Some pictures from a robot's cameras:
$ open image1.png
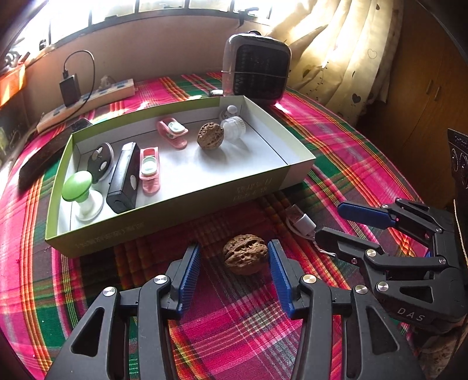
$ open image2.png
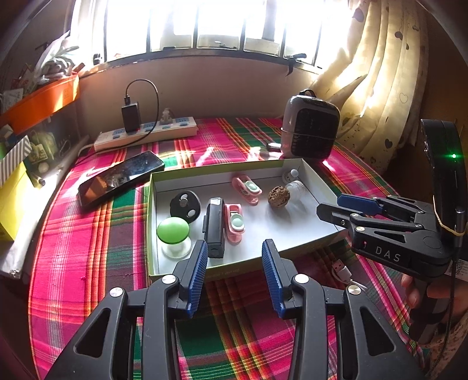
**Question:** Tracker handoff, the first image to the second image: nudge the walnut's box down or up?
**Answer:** down

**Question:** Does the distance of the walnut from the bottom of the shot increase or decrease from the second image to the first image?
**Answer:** increase

